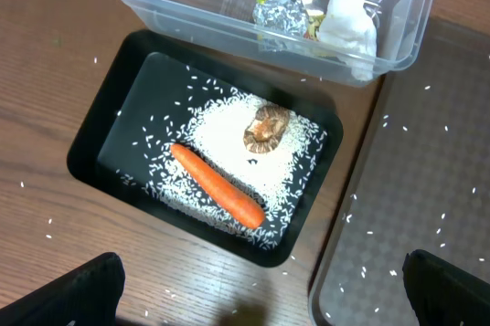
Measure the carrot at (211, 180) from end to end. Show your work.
Real span ~ 13.9 cm
Opposite edges: (171, 146), (261, 224)
Span in pixels = sqrt((261 - 171)**2 + (224 - 146)**2) = 119 px
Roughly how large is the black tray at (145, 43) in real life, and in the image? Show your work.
Real span ~ 28.3 cm
Opposite edges: (96, 97), (314, 196)
Span in pixels = sqrt((314 - 96)**2 + (196 - 97)**2) = 239 px
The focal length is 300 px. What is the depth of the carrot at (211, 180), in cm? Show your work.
Distance = focal length * real span / span in pixels = 300 * 13.9 / 119 = 35.0 cm
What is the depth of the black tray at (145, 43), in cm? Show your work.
Distance = focal length * real span / span in pixels = 300 * 28.3 / 239 = 35.5 cm
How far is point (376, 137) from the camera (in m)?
0.365
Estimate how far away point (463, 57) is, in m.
0.370
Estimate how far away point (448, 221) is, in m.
0.358
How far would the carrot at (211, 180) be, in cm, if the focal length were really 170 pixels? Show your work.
Distance = focal length * real span / span in pixels = 170 * 13.9 / 119 = 19.9 cm
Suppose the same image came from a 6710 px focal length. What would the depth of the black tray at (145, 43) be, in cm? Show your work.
Distance = focal length * real span / span in pixels = 6710 * 28.3 / 239 = 794.5 cm
